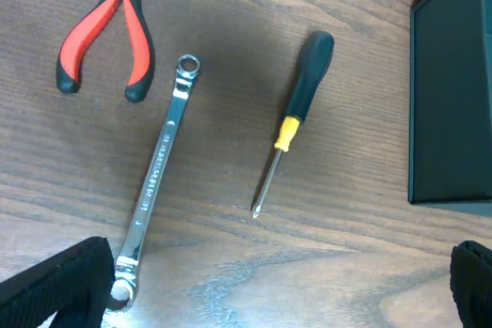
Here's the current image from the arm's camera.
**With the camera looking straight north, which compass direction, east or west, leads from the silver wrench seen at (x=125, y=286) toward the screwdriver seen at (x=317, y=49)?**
east

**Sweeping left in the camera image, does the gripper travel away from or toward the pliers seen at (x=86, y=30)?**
toward

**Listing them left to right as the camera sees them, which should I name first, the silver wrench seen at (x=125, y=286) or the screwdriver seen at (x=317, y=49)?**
the silver wrench

